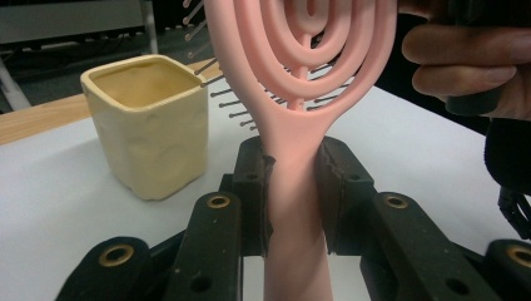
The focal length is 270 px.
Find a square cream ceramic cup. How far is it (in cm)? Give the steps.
Location: (147, 95)
Edges: (135, 57), (177, 190)
Span in pixels = √((177 - 135)² + (190 - 57)²) = 139 px
Actual span ≈ 13.2 cm
Distance from the camera = focal length · actual span / span in pixels = 270 · 13.2 / 139 = 25.6 cm
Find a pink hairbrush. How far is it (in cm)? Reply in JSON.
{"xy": [253, 29], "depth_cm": 7.5}
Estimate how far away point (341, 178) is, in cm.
7.7
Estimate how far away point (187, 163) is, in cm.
26.3
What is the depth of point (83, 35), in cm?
144.9
